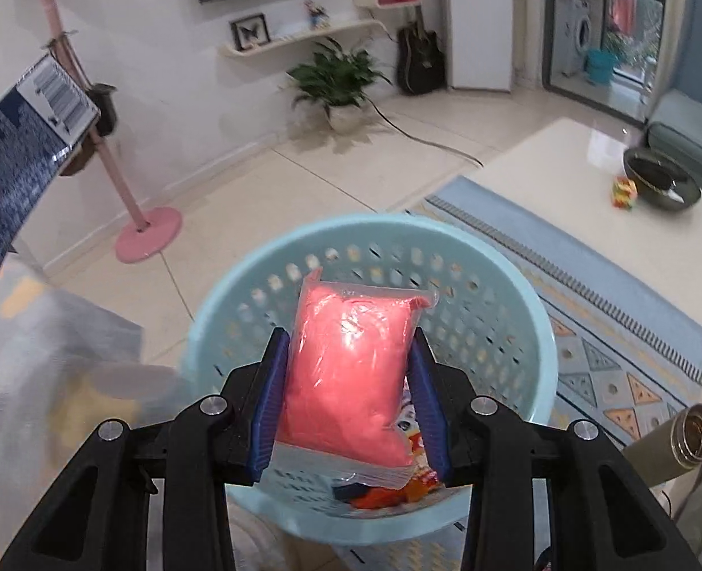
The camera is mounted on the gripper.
Looking at point (95,329) and point (280,419), what sits nearer the lens is point (280,419).
Of point (132,410) and point (430,547), nearest the camera position is point (132,410).
Point (334,422) is at a depth of 97 mm.
